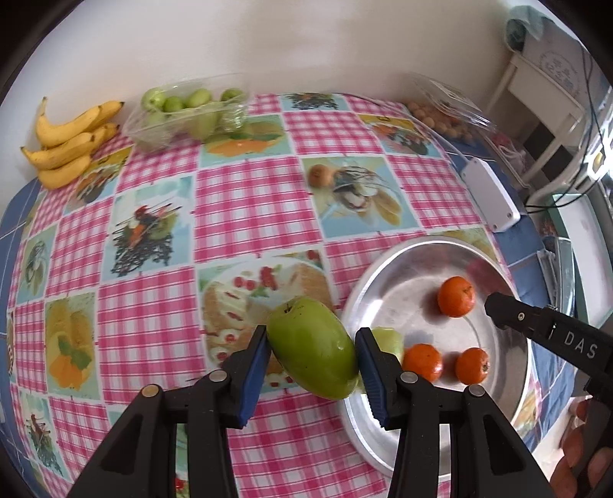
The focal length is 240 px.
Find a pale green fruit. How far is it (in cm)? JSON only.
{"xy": [389, 339], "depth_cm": 16.0}
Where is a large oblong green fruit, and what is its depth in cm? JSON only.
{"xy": [312, 349], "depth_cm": 9.2}
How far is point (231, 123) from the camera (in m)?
0.247
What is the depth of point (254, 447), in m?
0.145
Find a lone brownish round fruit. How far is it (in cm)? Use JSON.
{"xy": [320, 175], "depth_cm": 23.0}
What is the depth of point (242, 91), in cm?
27.1
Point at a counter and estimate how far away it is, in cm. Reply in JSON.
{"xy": [245, 199], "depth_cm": 23.3}
